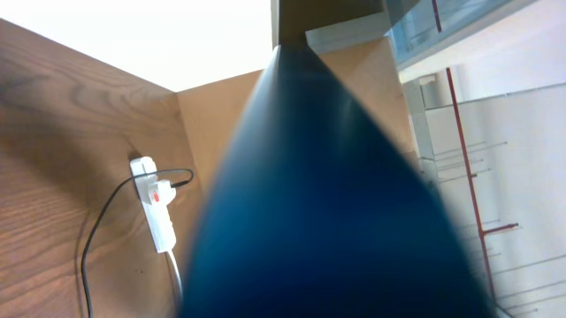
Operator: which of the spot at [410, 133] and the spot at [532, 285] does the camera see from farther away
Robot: the spot at [532, 285]
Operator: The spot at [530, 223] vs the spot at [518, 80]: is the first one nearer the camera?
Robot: no
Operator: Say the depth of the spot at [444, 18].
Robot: 2.80 m
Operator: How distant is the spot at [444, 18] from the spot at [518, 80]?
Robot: 0.90 m
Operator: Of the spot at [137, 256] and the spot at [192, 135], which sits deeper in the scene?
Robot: the spot at [192, 135]
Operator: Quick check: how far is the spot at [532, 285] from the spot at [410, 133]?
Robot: 3.24 m
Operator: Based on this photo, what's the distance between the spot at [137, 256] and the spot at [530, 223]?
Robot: 3.74 m
